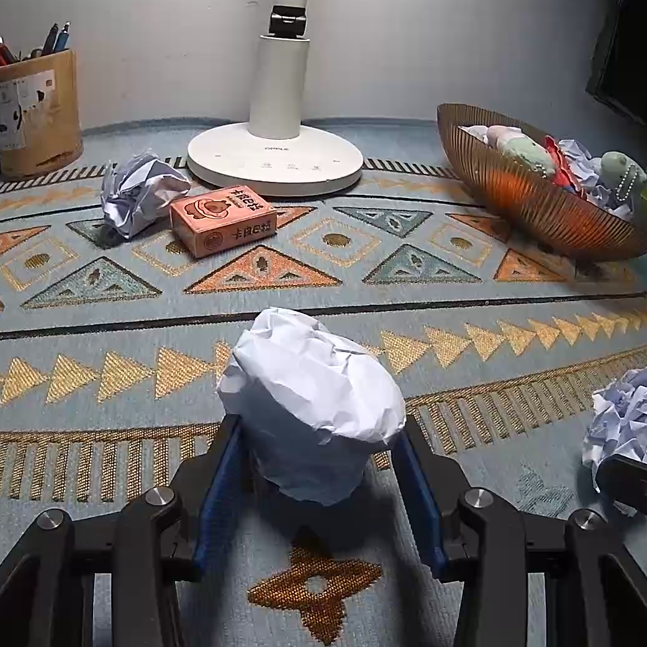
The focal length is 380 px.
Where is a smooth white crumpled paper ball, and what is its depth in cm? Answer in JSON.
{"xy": [314, 403], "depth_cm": 9.2}
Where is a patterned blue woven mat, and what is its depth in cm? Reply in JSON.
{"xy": [10, 471], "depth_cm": 10.9}
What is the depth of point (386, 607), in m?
0.102
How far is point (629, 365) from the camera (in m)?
0.204
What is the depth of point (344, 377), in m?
0.104
